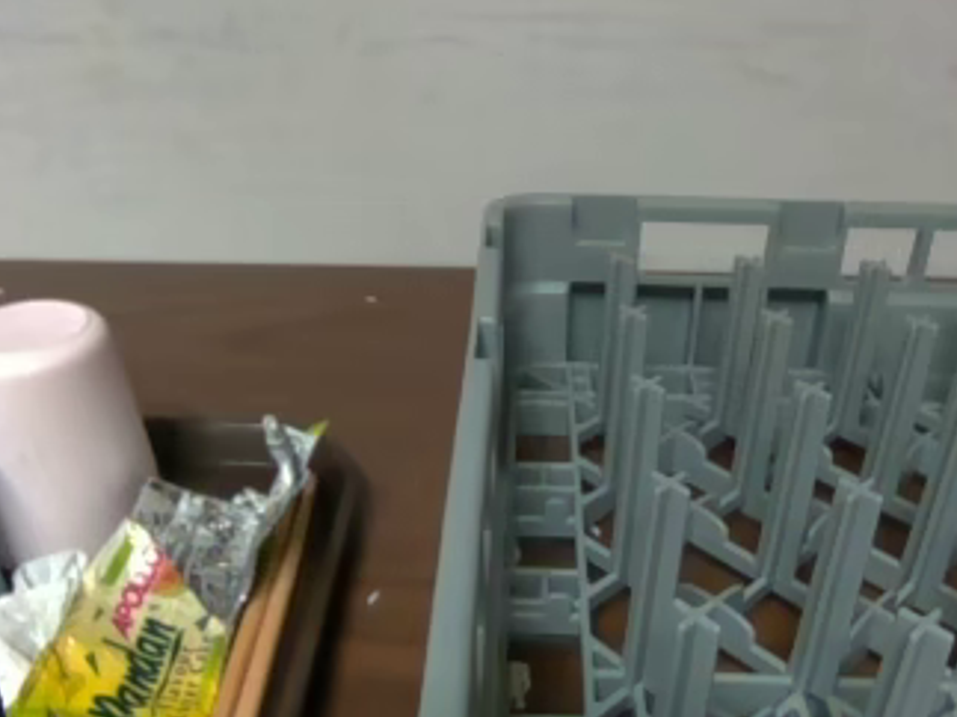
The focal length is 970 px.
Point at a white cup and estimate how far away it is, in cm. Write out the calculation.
Pixel: (39, 398)
Opposite edges: (5, 305), (81, 548)
Size in pixels = √((81 - 5)² + (548 - 305)²) = 255 px
Real size ≈ 9.5 cm
Distance from the camera = focal length · real size / size in pixels = 970 · 9.5 / 255 = 36.1 cm
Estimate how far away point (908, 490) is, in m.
0.411
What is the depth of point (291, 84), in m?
0.561
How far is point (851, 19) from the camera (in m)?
0.539
